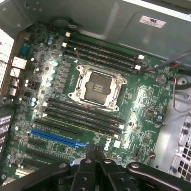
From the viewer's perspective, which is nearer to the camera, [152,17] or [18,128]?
[152,17]

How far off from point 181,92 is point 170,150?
0.416 ft

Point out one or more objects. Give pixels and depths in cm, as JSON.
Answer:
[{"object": "empty processor socket", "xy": [97, 87], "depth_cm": 30.8}, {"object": "motherboard", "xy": [145, 103], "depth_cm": 31.8}]

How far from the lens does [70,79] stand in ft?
1.00

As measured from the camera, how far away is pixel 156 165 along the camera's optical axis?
0.34 metres

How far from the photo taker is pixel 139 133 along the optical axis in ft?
1.04

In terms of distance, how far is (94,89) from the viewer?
30.9 cm

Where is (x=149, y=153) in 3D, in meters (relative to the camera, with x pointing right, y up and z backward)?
(0.107, -0.116, -0.319)

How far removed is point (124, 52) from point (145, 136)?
171 millimetres

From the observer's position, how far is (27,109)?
0.30m

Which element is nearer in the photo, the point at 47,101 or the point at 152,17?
the point at 152,17

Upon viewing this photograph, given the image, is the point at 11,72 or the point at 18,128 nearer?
the point at 11,72

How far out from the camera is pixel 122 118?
0.31 meters

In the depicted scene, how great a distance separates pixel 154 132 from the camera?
1.049 ft

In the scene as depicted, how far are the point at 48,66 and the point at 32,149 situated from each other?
0.547ft

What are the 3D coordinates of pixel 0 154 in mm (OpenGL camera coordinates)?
(-182, -113, -283)

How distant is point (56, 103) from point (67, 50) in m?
0.11

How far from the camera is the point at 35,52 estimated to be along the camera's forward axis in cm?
30.1
